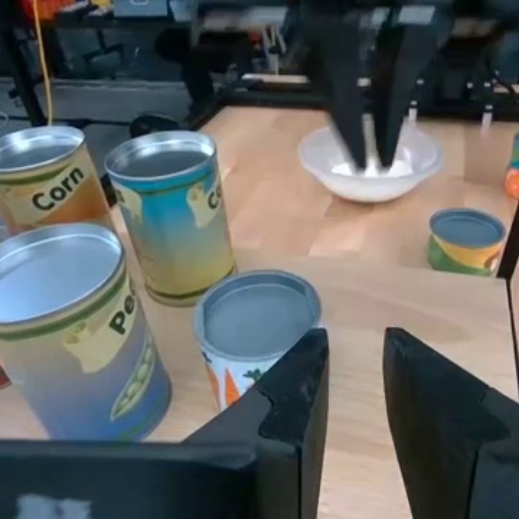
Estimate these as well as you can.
If you numbered the blue-and-yellow can near (163, 167) and the orange can near (35, 165) from left to right, which would get number 1: the orange can near (35, 165) or the blue-and-yellow can near (163, 167)? -> The orange can
If you covered the half of the photo that doesn't show the orange can near (35, 165), which half would stay visible, right or left? -> Left
If the image were wrongly displayed as its mirror image, which way would one look from the silver-topped can near (48, 300) to find the blue-and-yellow can near (163, 167), right or left? -> Left
If you cut the photo in half but wanted to keep the silver-topped can near (48, 300), which half would you keep, left or right? -> Left
If a flash went off at the camera, which object would its light reach first, the silver-topped can near (48, 300) or the blue-and-yellow can near (163, 167)? -> The silver-topped can
Suppose the silver-topped can near (48, 300) and the orange can near (35, 165) were aligned directly in front of the lens, one behind the other. Which would be hidden, the orange can near (35, 165) or the silver-topped can near (48, 300)? -> The orange can
